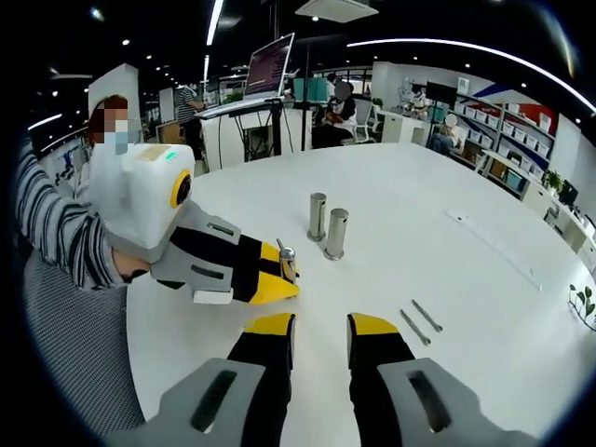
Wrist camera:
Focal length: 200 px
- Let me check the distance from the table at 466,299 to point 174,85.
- 597.9 centimeters
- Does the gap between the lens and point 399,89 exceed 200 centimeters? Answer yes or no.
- yes
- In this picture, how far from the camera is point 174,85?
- 309.4 centimeters
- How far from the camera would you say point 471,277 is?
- 21.3 centimeters
